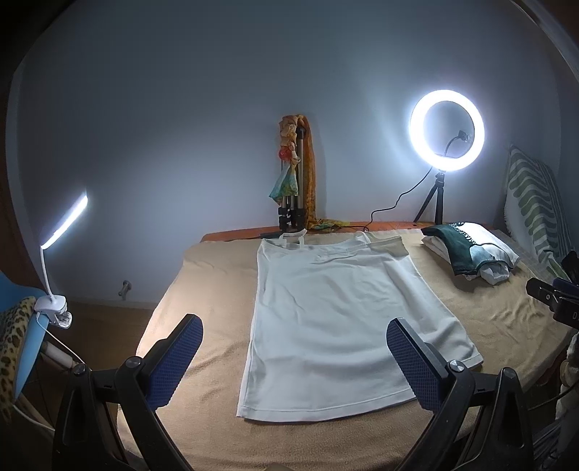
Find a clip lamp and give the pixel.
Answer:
[62, 225]

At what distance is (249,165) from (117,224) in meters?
0.550

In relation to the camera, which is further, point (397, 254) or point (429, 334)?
point (397, 254)

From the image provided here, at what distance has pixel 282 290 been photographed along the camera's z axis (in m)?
0.402

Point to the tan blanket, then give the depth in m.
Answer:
(217, 308), 0.372 m

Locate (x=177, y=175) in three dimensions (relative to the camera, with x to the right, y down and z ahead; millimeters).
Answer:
(-346, -221, 581)

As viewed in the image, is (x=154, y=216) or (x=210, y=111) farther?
(x=154, y=216)

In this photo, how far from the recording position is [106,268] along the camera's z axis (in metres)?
0.722

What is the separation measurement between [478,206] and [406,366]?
97.4 cm

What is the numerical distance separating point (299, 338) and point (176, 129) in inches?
24.63

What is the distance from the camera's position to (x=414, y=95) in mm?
477

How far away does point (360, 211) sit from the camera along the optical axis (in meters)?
0.675

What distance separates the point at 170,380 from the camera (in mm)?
70

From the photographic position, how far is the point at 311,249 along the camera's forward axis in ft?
1.727

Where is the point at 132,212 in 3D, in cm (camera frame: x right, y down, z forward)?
(-55.3, -12.8, 62.3)

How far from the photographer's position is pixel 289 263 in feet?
1.554

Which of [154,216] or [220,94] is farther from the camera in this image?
[154,216]

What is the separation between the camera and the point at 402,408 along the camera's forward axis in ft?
0.648

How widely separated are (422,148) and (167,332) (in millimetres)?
756
